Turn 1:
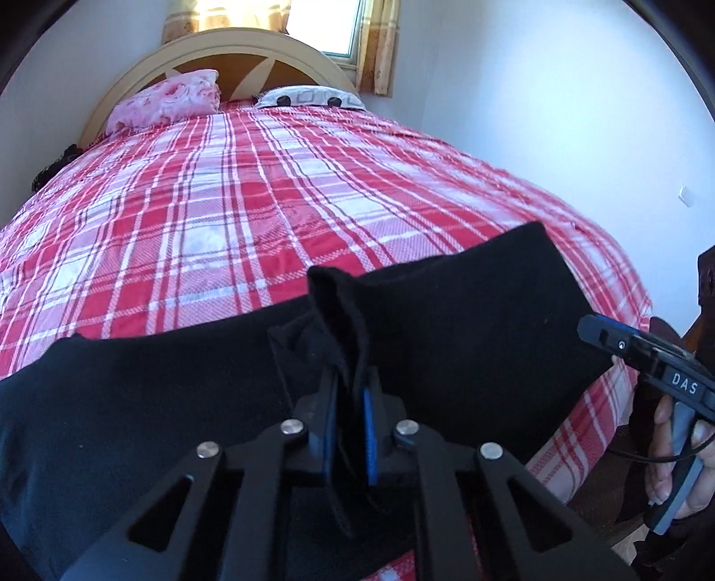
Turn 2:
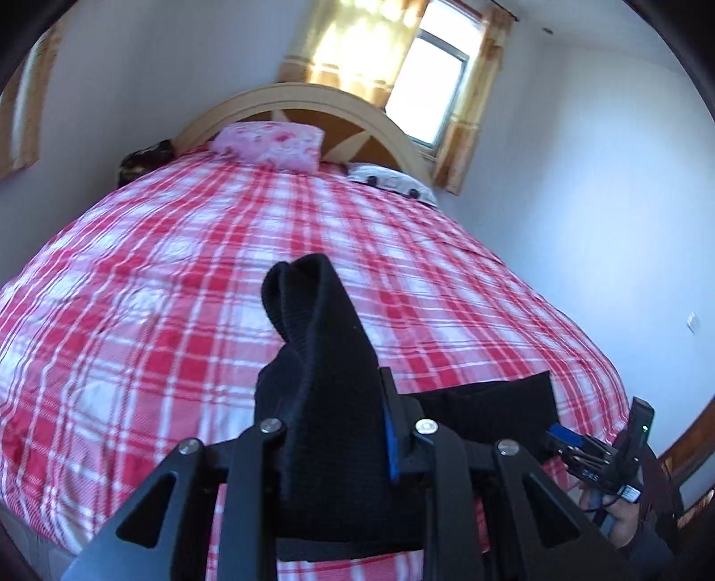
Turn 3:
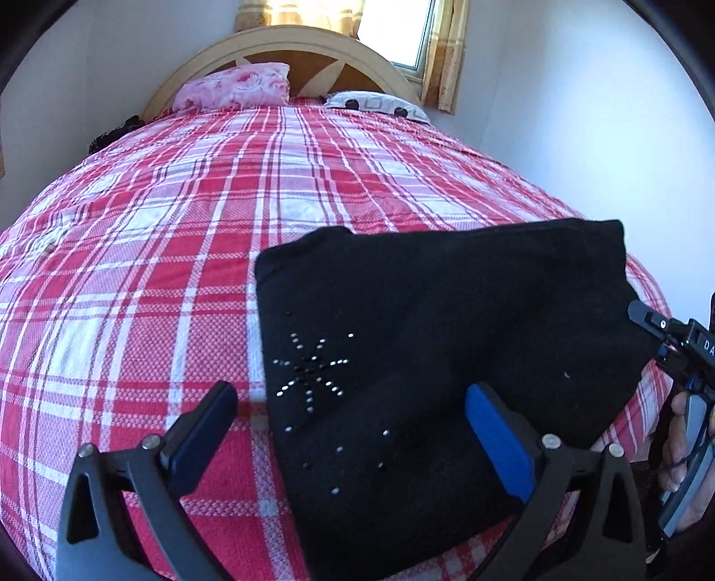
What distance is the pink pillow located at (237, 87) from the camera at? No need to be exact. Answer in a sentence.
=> The pink pillow located at (237, 87) appears at a camera distance of 32 inches.
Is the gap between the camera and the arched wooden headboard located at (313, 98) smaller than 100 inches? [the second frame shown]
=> yes
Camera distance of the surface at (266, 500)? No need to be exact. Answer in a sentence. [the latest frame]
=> The distance between the camera and the surface at (266, 500) comes out to 3 inches.
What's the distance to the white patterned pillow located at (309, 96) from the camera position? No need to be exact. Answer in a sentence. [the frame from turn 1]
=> The depth at the white patterned pillow located at (309, 96) is 42 inches.
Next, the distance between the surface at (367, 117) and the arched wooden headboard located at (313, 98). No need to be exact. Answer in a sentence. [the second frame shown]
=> A straight line from the surface at (367, 117) to the arched wooden headboard located at (313, 98) would be 15 inches long.
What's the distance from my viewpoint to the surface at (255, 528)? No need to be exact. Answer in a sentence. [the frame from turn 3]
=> Measured from the camera, the surface at (255, 528) is 3 inches away.
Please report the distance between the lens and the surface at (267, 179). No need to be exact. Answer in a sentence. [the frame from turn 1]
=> The range from the camera to the surface at (267, 179) is 13 inches.
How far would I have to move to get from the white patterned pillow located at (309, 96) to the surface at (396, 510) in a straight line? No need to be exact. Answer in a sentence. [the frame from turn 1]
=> The white patterned pillow located at (309, 96) and the surface at (396, 510) sit about 60 inches from each other.
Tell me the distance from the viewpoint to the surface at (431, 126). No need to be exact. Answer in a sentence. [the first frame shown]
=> The surface at (431, 126) sits 70 inches from the camera.
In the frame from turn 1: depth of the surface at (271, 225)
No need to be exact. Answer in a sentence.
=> The surface at (271, 225) lies at roughly 10 inches from the camera.
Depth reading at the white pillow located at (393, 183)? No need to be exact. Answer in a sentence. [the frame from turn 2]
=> The white pillow located at (393, 183) is at a depth of 57 inches.
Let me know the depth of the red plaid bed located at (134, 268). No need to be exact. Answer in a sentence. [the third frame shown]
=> The distance between the lens and the red plaid bed located at (134, 268) is 6 inches.
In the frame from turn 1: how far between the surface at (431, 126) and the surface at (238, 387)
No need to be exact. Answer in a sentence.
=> The distance of the surface at (431, 126) from the surface at (238, 387) is about 91 inches.
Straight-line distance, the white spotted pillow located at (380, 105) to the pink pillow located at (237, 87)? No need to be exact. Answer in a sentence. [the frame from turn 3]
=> The 3D distance between the white spotted pillow located at (380, 105) and the pink pillow located at (237, 87) comes to 28 inches.
